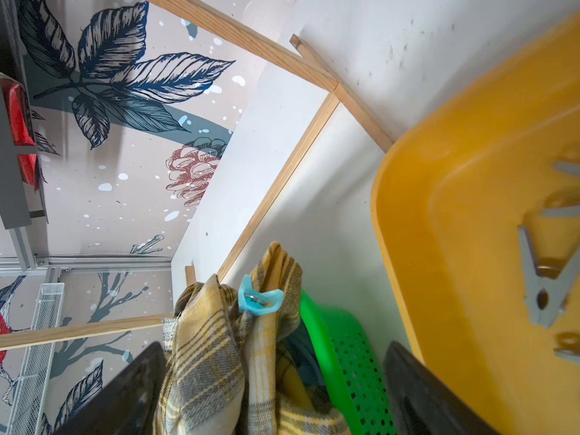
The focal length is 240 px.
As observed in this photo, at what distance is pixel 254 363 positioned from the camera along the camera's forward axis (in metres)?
0.159

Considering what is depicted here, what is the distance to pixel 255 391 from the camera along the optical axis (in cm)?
15.4

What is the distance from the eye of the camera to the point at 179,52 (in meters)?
0.448

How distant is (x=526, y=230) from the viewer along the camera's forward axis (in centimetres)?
16.4

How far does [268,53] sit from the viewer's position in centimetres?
22.4

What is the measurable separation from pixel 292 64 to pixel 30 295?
98.1cm

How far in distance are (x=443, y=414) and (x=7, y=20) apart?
0.443 m

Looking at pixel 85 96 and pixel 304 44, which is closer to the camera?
pixel 304 44

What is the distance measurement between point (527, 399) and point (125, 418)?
0.221 m

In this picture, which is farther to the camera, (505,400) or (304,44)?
(304,44)

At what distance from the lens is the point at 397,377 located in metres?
0.083

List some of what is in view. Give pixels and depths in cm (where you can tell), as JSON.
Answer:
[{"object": "light blue plastic clothespin", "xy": [260, 301]}, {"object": "yellow plastic tray", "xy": [450, 263], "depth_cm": 19.9}]

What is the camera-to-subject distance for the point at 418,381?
75 mm

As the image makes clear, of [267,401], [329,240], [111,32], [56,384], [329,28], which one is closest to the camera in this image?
[267,401]

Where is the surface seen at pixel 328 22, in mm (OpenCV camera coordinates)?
(51, -248, 335)

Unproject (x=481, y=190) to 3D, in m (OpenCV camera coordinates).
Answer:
(0.138, -0.018, 0.188)

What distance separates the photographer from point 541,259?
16.2cm

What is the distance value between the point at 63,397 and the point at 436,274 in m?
0.951
